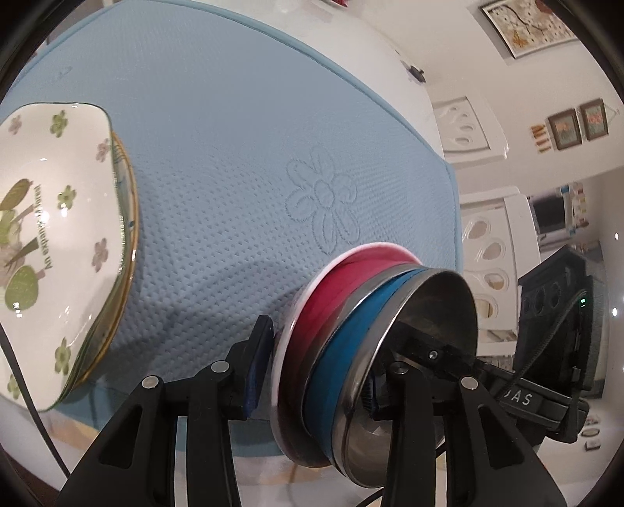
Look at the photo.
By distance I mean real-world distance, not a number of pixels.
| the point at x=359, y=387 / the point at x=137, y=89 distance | 10.7 in |
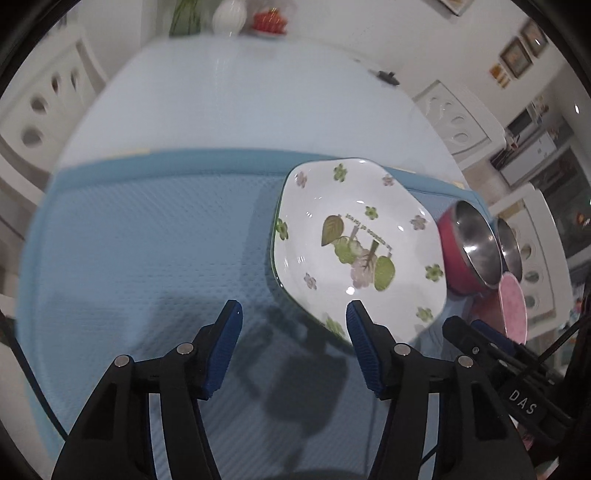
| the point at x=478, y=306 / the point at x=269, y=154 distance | 12.8 in |
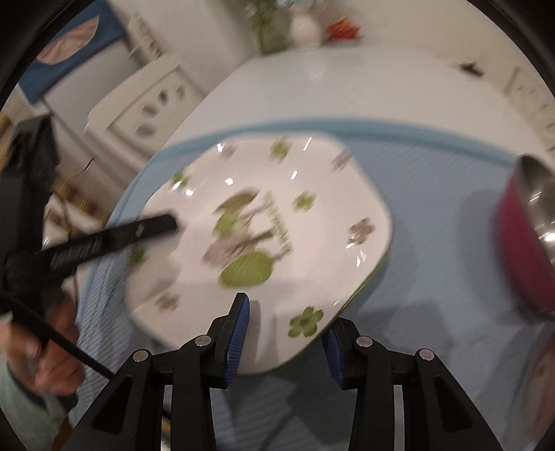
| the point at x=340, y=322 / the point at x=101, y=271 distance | 11.5 in |
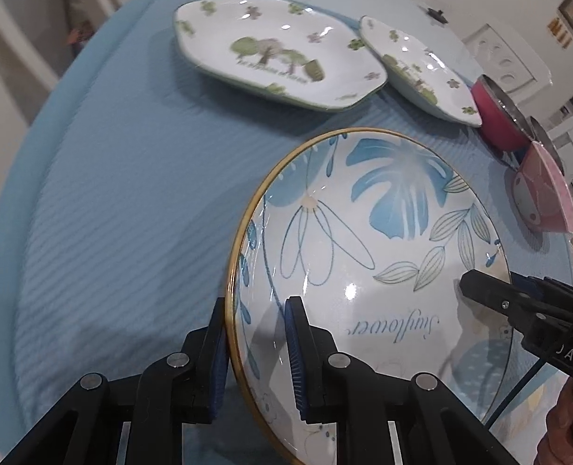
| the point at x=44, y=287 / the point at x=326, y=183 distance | 6.6 in |
